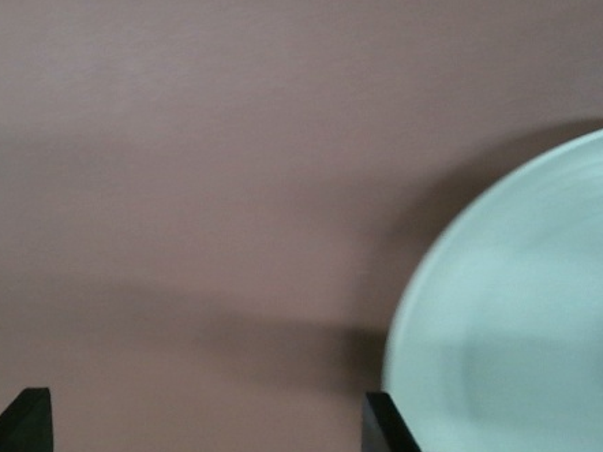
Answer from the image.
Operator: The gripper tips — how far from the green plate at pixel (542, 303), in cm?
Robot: Approx. 15.8 centimeters
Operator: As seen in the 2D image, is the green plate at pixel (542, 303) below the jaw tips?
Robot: No
